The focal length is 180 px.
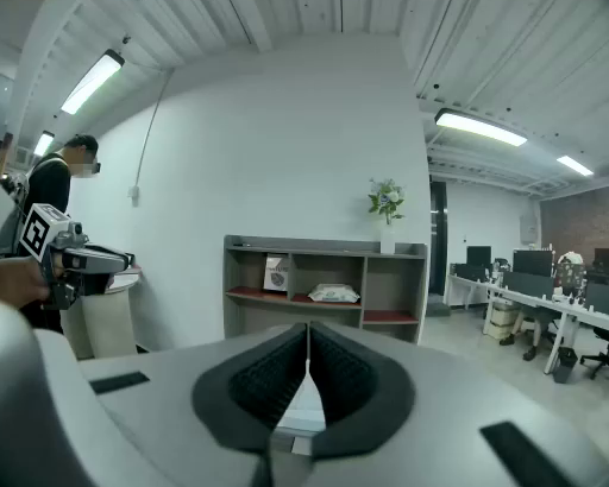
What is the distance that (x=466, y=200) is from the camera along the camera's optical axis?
2.964 m

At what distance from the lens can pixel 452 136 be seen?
1.833 meters

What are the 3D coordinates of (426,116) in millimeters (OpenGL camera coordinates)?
(1297, 1330, -1422)

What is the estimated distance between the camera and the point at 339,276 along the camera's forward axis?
2.771 ft

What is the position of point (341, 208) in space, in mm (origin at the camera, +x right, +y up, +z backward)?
(179, 167, -837)

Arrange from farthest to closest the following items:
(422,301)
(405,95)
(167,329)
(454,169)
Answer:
(454,169) > (167,329) > (405,95) > (422,301)

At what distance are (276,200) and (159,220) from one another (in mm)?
850

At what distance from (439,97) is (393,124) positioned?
1.443 m

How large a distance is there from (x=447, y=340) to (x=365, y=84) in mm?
3346

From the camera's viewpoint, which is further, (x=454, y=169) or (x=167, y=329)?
(x=454, y=169)

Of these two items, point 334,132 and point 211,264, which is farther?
point 211,264

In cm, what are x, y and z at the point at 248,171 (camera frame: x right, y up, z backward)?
(-31.0, 38.9, -91.1)

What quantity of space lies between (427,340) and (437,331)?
1.172 feet

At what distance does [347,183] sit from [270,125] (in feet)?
1.829

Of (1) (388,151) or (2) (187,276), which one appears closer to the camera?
(1) (388,151)

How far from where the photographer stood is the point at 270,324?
902mm

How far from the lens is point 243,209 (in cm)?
91.5

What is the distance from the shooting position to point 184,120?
100.4 centimetres

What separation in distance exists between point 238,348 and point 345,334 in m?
0.055

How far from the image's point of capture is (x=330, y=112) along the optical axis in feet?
2.748

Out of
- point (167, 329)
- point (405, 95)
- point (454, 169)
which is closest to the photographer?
point (405, 95)

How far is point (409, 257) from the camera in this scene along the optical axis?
0.673 m

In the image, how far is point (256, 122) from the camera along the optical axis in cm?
90.4
